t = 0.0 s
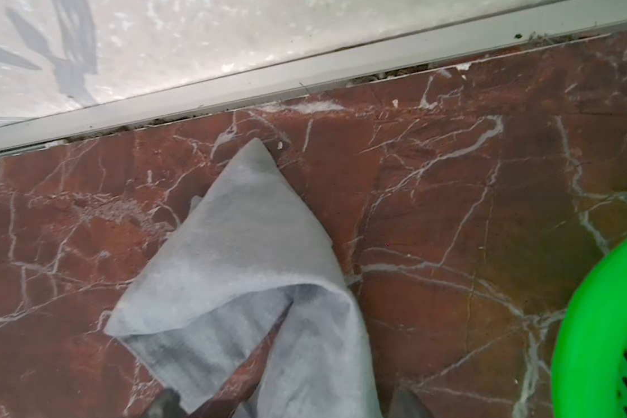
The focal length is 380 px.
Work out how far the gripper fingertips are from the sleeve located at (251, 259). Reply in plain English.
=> The gap between the jaw tips and the sleeve located at (251, 259) is about 9.7 centimeters.
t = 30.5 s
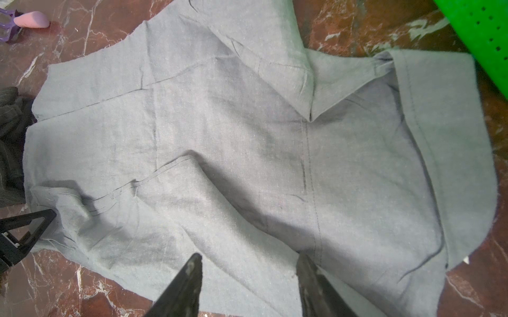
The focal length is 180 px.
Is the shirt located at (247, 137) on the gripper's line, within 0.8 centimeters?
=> no
